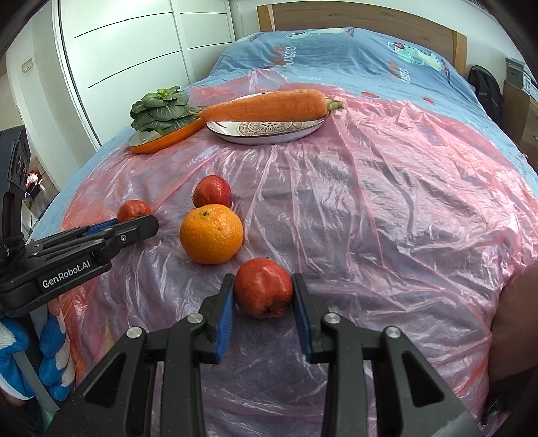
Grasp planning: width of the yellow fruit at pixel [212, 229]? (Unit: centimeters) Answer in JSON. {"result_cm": 4.5}
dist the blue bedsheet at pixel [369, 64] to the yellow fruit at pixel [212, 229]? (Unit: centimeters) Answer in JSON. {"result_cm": 92.8}
